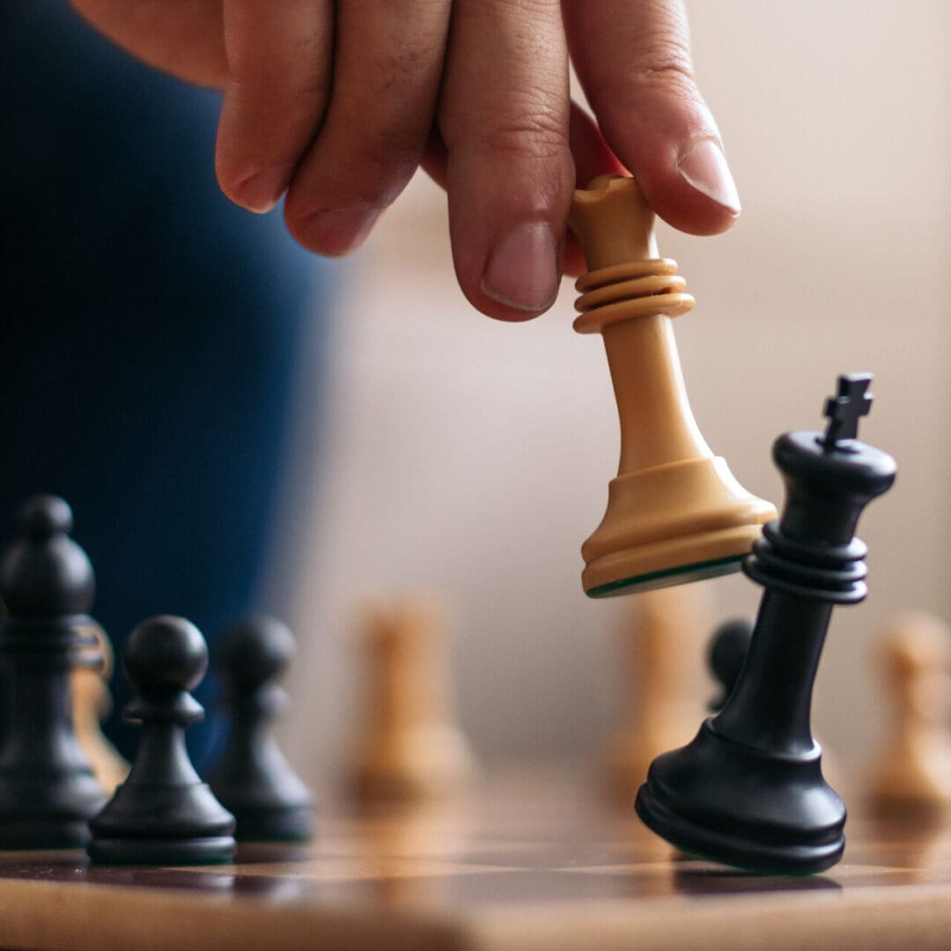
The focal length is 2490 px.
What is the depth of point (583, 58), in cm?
42.1
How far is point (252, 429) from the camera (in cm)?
60.8
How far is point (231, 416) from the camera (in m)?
0.60
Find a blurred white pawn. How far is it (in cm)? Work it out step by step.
Position in the image: (922, 723)
Edge pixels: (913, 614), (929, 812)
Size in pixels = sqrt((929 - 913)^2 + (812 - 614)^2) = 199 px
Actual size: about 4.8 cm
Depth = focal length * actual size / size in pixels = 2490 * 4.8 / 199 = 60.1 cm
